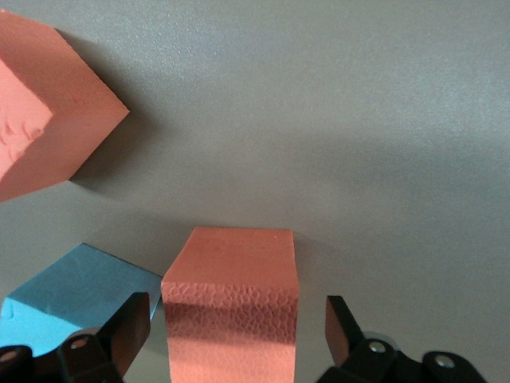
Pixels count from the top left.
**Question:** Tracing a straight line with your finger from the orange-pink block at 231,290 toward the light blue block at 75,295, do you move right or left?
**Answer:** left

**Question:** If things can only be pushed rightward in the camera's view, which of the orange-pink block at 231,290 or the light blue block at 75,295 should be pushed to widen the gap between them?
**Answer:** the orange-pink block

